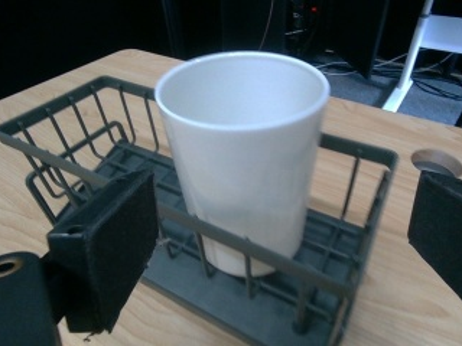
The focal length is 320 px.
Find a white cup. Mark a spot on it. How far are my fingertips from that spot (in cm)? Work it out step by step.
Where the fingertips would meet: pixel (276, 191), depth ≈ 11.2 cm
White cup: pixel (247, 147), depth ≈ 11.3 cm
Forward = object depth − fingertip depth = 11.3 − 11.2 = 0.1 cm
Right of the fingertips ≈ -1.0 cm
Down from the fingertips ≈ -1.5 cm
Straight-line distance = √(forward² + right² + down²) = √(0.1² + (-1.0)² + (-1.5)²) = 1.8 cm
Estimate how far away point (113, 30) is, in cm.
125.0
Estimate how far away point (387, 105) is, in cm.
150.6
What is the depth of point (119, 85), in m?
0.250
